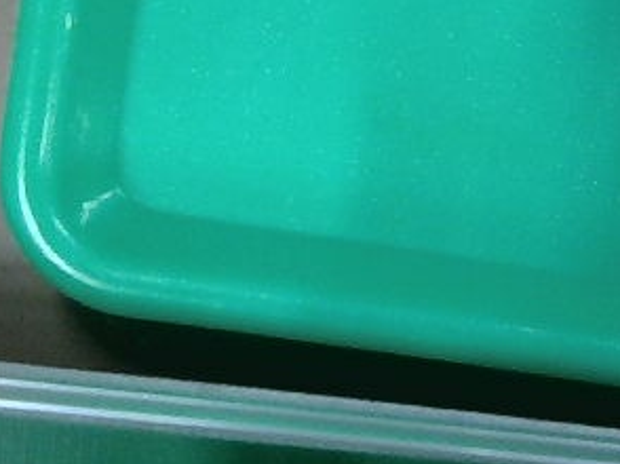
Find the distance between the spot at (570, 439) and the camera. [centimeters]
About 17.6 cm

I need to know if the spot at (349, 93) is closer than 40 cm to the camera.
Yes

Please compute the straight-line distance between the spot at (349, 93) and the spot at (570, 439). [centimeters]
About 10.2 cm

